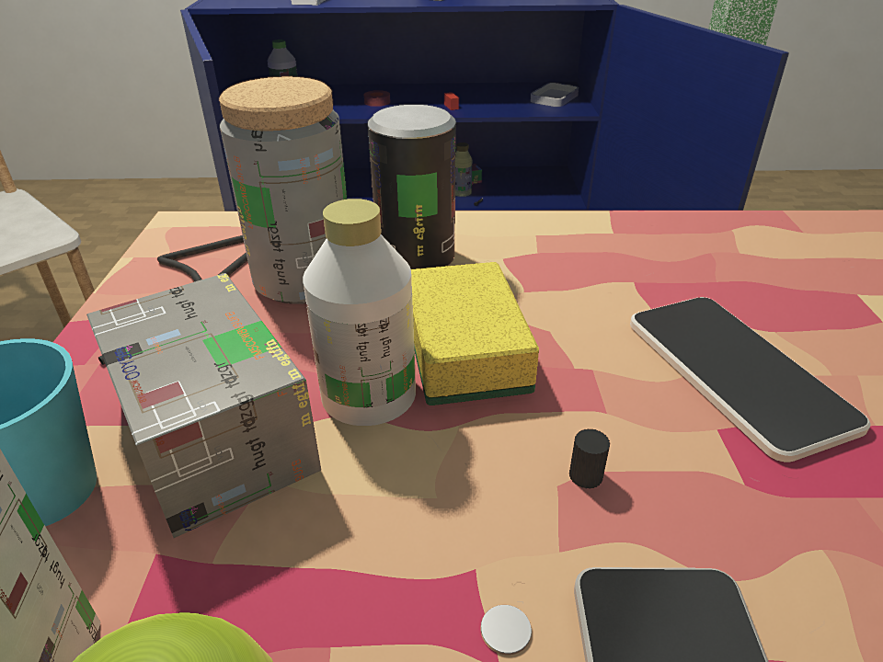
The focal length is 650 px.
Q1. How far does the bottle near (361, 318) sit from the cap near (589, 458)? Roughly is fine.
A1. 142 mm.

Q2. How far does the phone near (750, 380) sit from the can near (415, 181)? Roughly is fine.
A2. 267 mm.

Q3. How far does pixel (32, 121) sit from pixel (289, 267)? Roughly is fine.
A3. 2970 mm.

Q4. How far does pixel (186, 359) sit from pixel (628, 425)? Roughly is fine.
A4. 257 mm.

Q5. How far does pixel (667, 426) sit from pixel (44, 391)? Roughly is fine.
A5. 355 mm.

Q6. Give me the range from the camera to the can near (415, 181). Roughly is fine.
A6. 483 mm.

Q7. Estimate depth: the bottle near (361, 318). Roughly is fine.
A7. 350 mm.

